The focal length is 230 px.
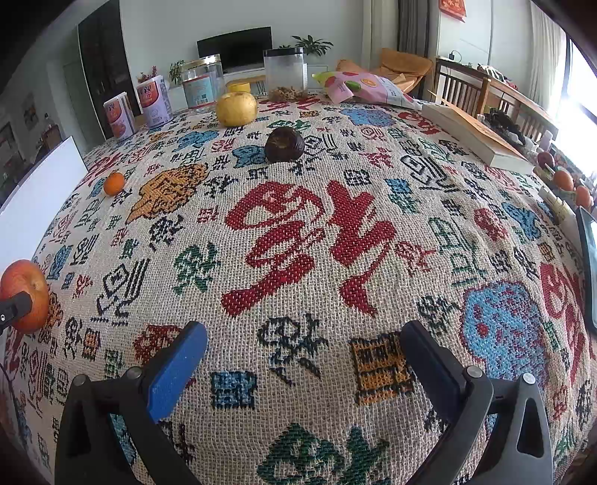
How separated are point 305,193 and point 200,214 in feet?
0.28

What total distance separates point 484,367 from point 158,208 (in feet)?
0.90

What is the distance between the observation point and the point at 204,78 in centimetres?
31.6

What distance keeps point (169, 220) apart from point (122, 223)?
0.06 meters

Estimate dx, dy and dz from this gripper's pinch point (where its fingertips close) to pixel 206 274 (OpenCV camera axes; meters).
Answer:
(-0.060, -0.025, 0.006)

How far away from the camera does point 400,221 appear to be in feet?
0.51

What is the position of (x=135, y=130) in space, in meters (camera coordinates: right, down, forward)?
(-0.398, -0.302, 0.381)

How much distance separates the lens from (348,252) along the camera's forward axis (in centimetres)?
14.0

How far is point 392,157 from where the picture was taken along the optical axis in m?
0.20

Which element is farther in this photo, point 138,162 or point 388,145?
point 138,162

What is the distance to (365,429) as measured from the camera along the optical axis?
0.259 ft

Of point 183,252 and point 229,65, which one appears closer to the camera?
point 183,252

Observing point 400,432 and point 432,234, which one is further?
point 432,234

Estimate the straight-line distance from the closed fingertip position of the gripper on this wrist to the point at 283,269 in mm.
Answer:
32

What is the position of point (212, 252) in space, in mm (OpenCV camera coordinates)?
(-59, -3, 144)

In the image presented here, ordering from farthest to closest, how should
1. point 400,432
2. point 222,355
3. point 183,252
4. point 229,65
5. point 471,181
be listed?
point 229,65 → point 471,181 → point 183,252 → point 222,355 → point 400,432

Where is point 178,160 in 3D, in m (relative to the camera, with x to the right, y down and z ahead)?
(-0.153, -0.119, 0.239)

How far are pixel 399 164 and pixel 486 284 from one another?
138 mm

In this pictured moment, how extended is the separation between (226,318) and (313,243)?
7.0 cm

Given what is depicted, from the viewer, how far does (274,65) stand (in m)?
0.32

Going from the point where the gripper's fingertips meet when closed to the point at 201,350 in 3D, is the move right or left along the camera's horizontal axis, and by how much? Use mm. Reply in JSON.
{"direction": "left", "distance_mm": 50}

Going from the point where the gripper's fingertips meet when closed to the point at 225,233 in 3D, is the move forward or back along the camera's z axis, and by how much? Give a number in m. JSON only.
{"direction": "forward", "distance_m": 0.024}

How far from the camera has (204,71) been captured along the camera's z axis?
30.7 centimetres

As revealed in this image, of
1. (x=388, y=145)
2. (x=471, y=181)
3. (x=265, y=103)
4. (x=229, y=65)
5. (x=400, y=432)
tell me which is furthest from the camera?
(x=229, y=65)

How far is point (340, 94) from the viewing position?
1.053 ft

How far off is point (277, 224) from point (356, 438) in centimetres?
13.7

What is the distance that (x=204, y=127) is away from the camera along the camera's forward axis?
0.31 metres
